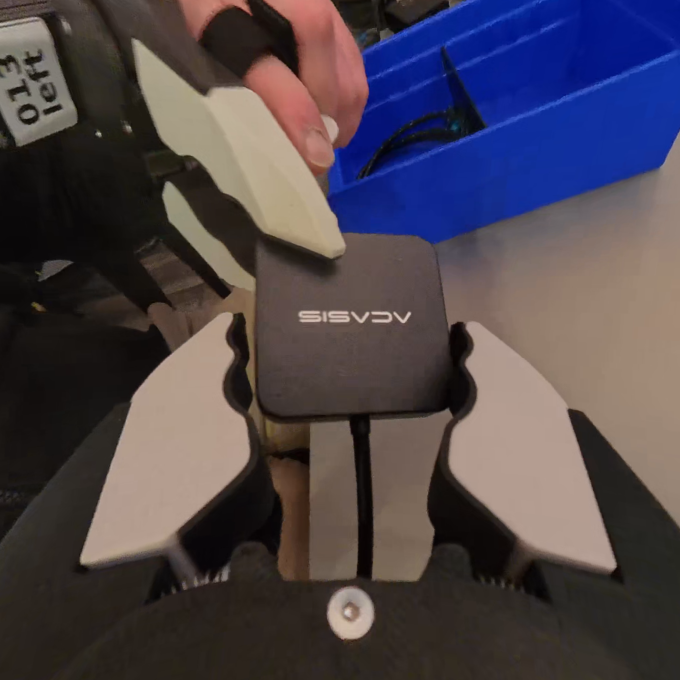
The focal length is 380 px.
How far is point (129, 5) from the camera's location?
12.0 cm

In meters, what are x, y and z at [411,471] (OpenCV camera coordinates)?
(0.052, 0.095, 0.271)

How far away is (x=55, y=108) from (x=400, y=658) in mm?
225

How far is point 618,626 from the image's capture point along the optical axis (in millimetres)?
50

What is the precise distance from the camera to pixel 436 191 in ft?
1.031

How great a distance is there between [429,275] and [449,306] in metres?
0.216

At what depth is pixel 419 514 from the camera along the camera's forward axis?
10.04 inches

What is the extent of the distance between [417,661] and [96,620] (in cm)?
4.2

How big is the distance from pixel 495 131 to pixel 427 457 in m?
0.237

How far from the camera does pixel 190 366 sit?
9.9 centimetres

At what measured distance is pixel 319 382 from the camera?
0.106 metres

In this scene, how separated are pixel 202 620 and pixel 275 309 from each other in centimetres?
7.8

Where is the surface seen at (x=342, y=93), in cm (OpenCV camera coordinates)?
(0.1, -10.3, 16.4)

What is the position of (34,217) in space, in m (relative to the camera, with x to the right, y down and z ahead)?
(-0.260, -0.104, 0.338)

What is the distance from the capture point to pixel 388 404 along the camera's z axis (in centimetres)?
10.8

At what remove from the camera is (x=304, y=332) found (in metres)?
0.111

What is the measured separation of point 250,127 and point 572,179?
1.033 ft

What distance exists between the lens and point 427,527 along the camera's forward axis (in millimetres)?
249
